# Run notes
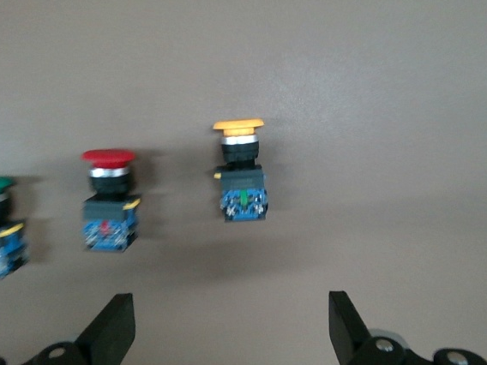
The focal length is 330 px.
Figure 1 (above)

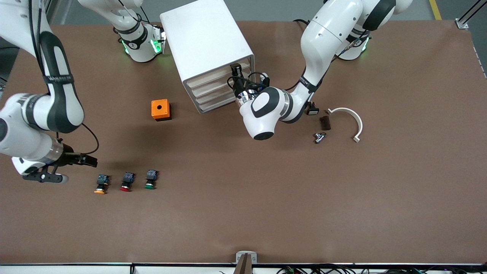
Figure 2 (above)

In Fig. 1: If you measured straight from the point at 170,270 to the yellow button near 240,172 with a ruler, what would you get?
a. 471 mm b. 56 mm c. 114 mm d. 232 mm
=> c.
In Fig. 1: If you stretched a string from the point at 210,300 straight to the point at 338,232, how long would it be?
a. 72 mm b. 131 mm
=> b.
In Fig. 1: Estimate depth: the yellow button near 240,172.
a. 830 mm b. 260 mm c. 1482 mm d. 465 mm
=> b.
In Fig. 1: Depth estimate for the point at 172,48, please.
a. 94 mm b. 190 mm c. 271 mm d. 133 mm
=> c.
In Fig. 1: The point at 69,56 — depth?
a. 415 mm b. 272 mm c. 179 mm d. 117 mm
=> b.
